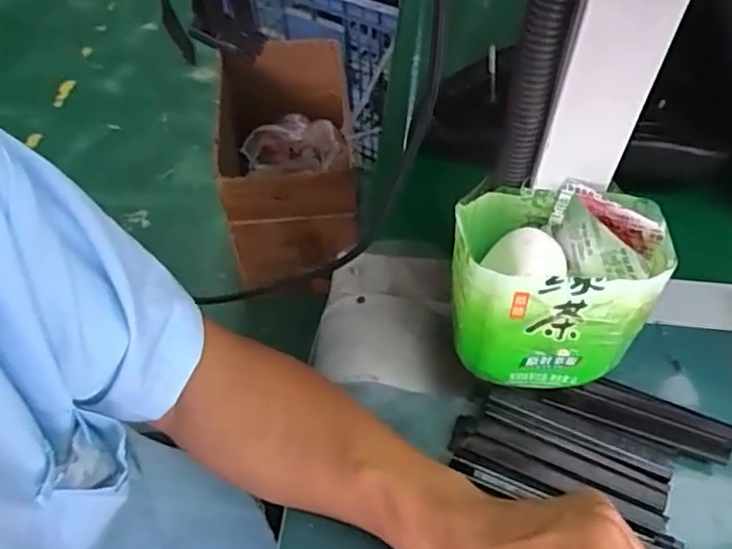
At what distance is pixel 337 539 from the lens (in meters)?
0.359

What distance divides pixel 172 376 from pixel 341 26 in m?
1.212

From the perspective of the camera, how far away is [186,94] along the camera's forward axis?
1.855m

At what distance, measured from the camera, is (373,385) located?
1.362 ft

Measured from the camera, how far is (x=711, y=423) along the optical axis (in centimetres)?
39.2

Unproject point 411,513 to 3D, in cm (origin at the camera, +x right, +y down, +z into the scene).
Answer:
(2.2, 11.6, 29.9)

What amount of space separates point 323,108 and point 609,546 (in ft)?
4.053

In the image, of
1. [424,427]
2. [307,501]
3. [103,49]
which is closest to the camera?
[307,501]

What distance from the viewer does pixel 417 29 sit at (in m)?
0.848

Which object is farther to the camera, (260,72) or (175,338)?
(260,72)

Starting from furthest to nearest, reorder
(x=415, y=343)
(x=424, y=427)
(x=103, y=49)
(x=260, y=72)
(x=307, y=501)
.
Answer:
(x=103, y=49), (x=260, y=72), (x=415, y=343), (x=424, y=427), (x=307, y=501)

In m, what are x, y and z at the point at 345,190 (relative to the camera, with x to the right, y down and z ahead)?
(-0.035, -0.148, 1.083)

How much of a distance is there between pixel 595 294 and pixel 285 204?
0.868 meters

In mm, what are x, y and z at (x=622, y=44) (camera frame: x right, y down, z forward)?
(115, -103, 277)

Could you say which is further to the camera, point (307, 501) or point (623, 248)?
point (307, 501)

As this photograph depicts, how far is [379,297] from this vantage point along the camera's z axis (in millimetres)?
453

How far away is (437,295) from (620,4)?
0.242 m

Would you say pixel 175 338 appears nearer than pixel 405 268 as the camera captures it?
Yes

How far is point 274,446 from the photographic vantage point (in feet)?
1.114

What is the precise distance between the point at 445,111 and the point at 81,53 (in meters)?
1.834

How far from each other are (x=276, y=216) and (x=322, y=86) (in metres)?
0.373

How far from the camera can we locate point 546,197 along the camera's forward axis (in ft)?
1.157

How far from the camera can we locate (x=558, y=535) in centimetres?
26.2
